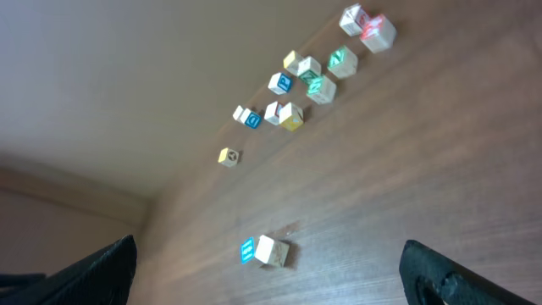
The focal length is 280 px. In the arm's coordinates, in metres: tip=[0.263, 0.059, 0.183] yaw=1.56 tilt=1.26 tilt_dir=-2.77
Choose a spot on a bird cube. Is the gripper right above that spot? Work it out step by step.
Bird cube: at (378, 34)
Spot straight below the gripper: below the picture
Offset right in the picture ≈ 0.022 m
Offset up in the picture ≈ 0.313 m
Picture right, in the arm's axes = (cos(yaw), sin(yaw)) = (cos(1.56), sin(1.56)) = (0.011, 1.000)
Picture up, in the arm's axes = (-sin(yaw), cos(yaw)) = (-1.000, 0.011)
Move = offset right × picture right + offset up × picture up = 0.022 × (0.011, 1.000) + 0.313 × (-1.000, 0.011) = (-0.313, 0.025) m
Goal = tip + move = (0.263, 0.059) + (-0.313, 0.025) = (-0.050, 0.084) m
Distance to move = √((-0.313)² + 0.025²) = 0.314 m
Lined up (within 0.02 m)? 0.314 ≥ 0.02, so no
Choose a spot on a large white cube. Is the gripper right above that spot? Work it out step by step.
Large white cube: at (323, 87)
Spot straight below the gripper: below the picture
Offset right in the picture ≈ -0.079 m
Offset up in the picture ≈ 0.300 m
Picture right, in the arm's axes = (cos(yaw), sin(yaw)) = (cos(1.56), sin(1.56)) = (0.011, 1.000)
Picture up, in the arm's axes = (-sin(yaw), cos(yaw)) = (-1.000, 0.011)
Move = offset right × picture right + offset up × picture up = -0.079 × (0.011, 1.000) + 0.300 × (-1.000, 0.011) = (-0.301, -0.076) m
Goal = tip + move = (0.263, 0.059) + (-0.301, -0.076) = (-0.038, -0.017) m
Distance to move = √((-0.301)² + (-0.076)²) = 0.310 m
Lined up (within 0.02 m)? 0.310 ≥ 0.02, so no
